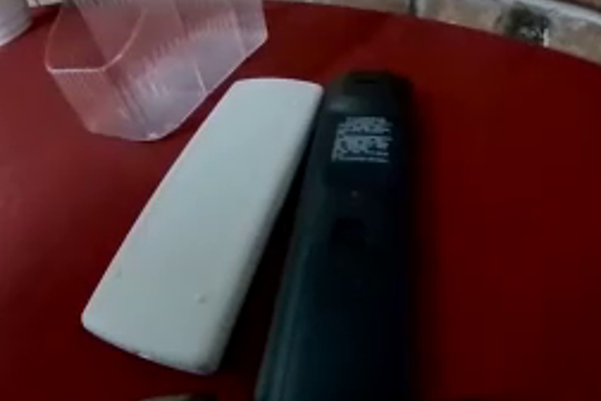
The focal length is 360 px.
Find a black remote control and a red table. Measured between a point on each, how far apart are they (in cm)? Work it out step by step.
Black remote control: pixel (342, 258), depth ≈ 12.9 cm
Red table: pixel (599, 223), depth ≈ 14.7 cm
Gap in the image plane ≈ 12.5 cm
Depth gap = 14.7 − 12.9 = 1.8 cm
Straight-line distance = √(gap in the image plane² + depth gap²) = √(12.5² + 1.8²) = 12.6 cm
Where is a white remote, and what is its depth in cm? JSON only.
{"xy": [201, 223], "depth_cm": 15.0}
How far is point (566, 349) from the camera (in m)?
0.117
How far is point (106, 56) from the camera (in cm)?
22.3
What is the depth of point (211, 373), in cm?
12.0
